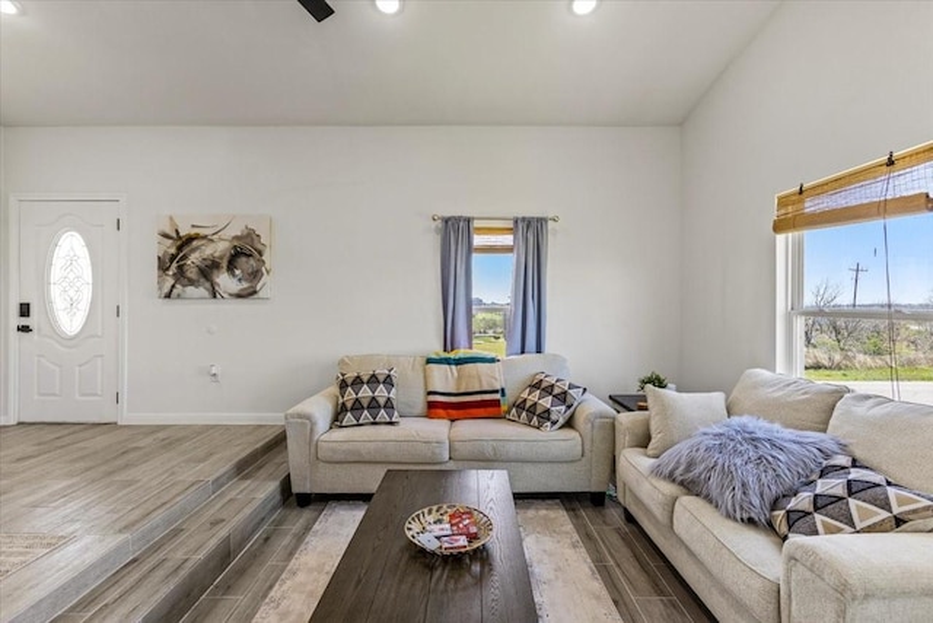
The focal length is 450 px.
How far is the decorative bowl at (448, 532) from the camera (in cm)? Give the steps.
Edges: (403, 529), (493, 529)
Real size ≈ 34.8 cm
Size in pixels = 493 − 403 = 90 px
Depth = focal length × real size / size in pixels = 450 × 34.8 / 90 = 174.0 cm
